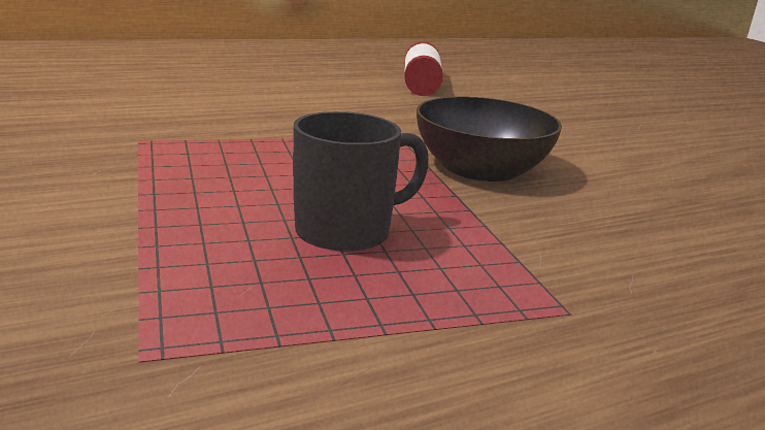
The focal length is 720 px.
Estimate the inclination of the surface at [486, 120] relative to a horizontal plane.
approximately 64 deg
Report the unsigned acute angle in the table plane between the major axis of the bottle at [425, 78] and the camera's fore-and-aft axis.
approximately 0 deg
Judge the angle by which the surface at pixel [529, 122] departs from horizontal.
approximately 73 deg
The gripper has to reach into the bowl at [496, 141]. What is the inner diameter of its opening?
approximately 5 inches
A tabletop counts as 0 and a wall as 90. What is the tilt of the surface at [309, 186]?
approximately 89 deg
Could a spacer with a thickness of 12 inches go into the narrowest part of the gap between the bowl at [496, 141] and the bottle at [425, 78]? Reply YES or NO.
NO
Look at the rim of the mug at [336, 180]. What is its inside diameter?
approximately 3 inches
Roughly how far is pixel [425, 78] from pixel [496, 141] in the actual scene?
approximately 13 inches
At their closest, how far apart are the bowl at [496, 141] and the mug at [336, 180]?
approximately 3 inches
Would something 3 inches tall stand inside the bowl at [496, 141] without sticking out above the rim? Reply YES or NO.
NO
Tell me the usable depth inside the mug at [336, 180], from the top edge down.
approximately 3 inches
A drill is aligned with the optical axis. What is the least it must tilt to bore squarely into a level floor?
approximately 66 deg
